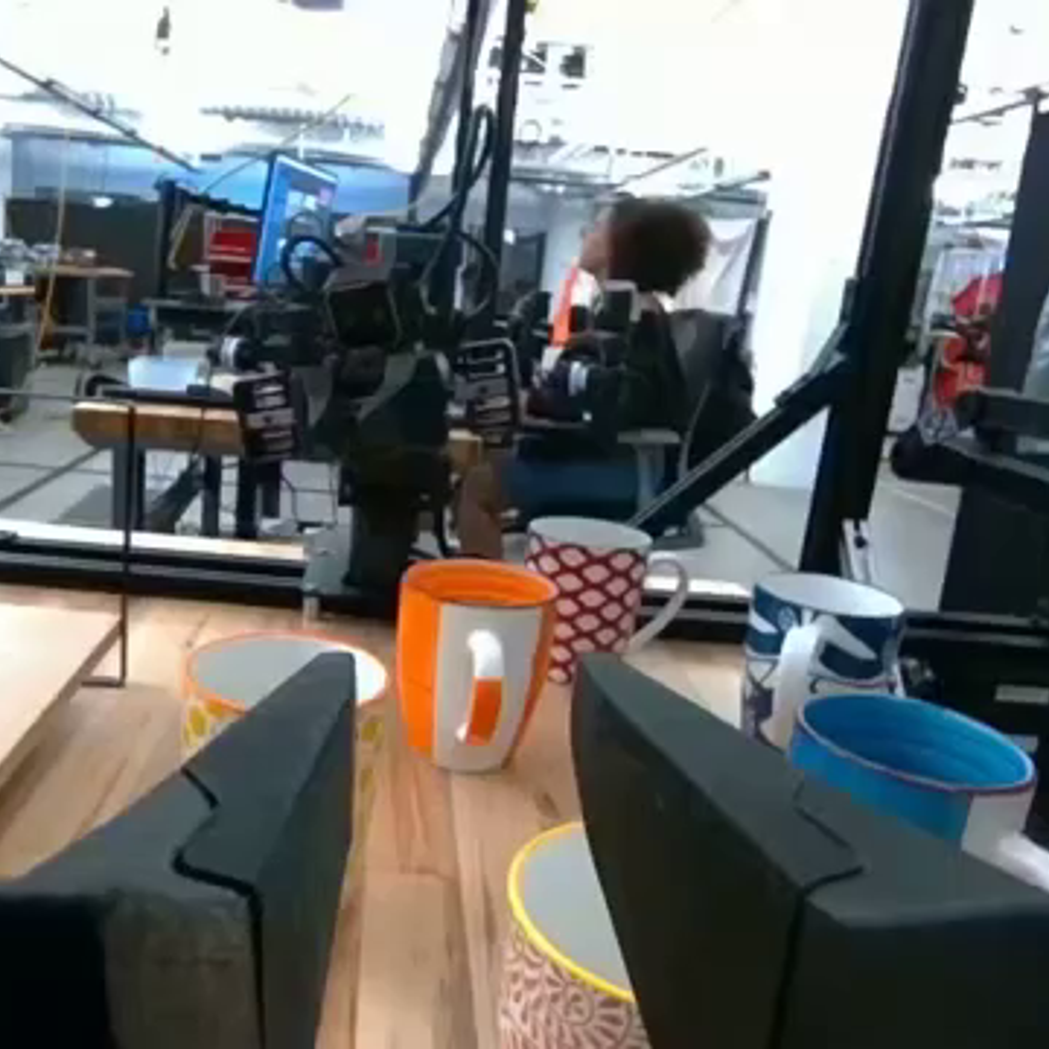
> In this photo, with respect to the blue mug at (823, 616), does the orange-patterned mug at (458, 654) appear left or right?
left
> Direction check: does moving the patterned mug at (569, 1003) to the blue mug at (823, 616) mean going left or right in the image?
right
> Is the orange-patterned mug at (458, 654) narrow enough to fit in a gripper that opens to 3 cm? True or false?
false
